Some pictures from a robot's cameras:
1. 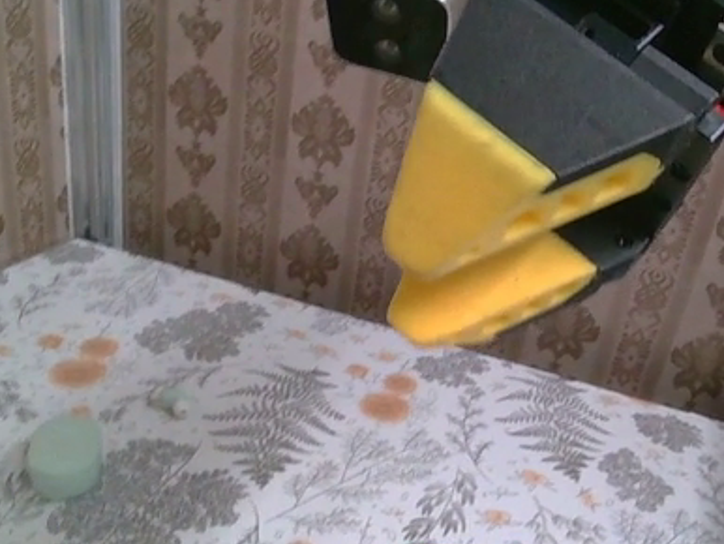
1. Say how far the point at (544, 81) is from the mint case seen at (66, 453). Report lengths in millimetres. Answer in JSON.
{"answer_mm": 417}
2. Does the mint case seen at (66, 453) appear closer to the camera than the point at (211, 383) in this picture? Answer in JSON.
{"answer": true}
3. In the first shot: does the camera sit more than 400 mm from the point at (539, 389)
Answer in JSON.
{"answer": true}
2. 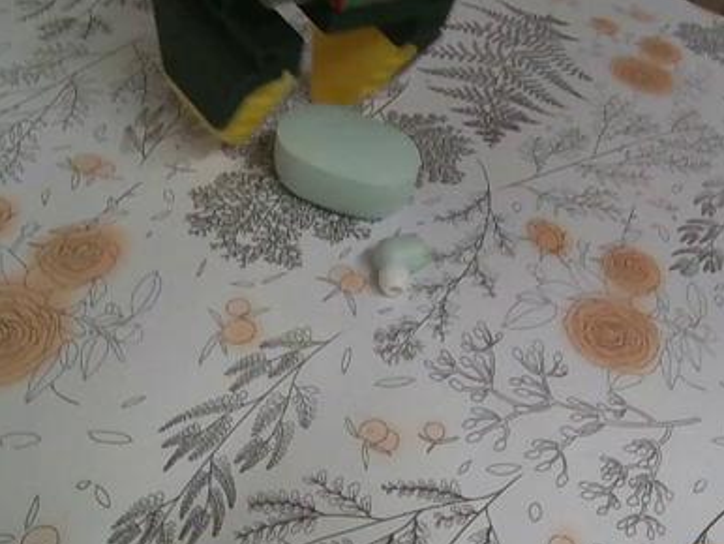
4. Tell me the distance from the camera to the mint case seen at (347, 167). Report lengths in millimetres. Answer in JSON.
{"answer_mm": 293}
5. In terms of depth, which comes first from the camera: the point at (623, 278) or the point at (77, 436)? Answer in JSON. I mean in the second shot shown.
{"answer": "point at (77, 436)"}
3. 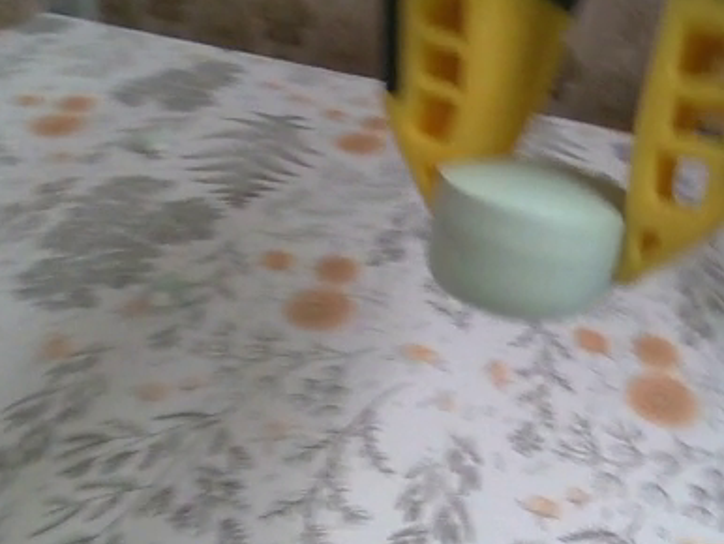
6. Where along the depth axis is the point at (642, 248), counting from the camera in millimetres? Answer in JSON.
{"answer_mm": 149}
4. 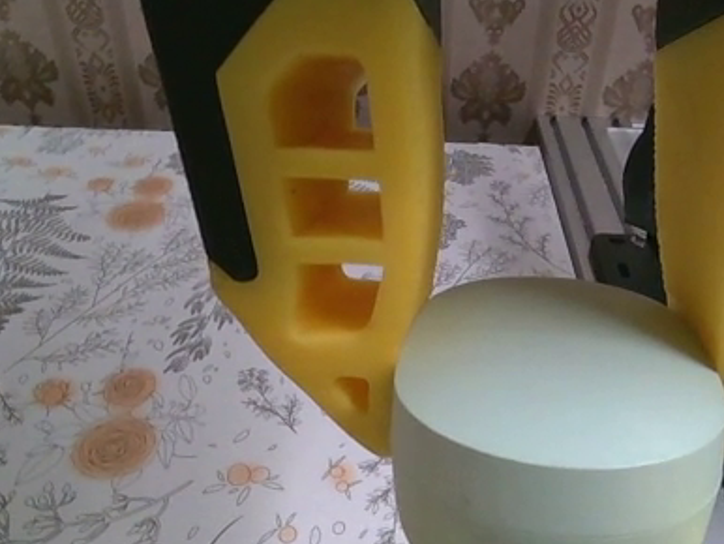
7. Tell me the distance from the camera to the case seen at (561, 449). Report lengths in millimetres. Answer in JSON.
{"answer_mm": 69}
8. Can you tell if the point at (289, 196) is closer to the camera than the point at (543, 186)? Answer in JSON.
{"answer": true}
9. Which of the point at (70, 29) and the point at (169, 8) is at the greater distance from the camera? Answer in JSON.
{"answer": "point at (70, 29)"}
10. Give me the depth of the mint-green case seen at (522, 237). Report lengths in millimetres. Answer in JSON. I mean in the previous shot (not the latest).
{"answer_mm": 138}
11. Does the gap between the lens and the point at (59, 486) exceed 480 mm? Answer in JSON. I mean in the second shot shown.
{"answer": false}
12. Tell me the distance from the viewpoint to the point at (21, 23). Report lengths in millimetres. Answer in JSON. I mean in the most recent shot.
{"answer_mm": 672}
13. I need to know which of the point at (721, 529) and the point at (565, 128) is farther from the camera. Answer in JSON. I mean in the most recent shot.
{"answer": "point at (565, 128)"}
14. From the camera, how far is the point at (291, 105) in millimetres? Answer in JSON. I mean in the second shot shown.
{"answer_mm": 361}
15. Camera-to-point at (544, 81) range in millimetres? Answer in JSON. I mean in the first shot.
{"answer_mm": 155}
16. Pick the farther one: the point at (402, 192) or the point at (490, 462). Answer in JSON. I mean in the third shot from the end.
{"answer": "point at (402, 192)"}
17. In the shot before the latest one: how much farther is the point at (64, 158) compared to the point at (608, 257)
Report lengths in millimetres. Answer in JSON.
{"answer_mm": 420}
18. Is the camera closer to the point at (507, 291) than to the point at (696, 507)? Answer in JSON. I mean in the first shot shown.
{"answer": true}
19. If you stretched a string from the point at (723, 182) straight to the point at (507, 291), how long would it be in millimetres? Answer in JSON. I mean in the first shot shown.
{"answer_mm": 503}
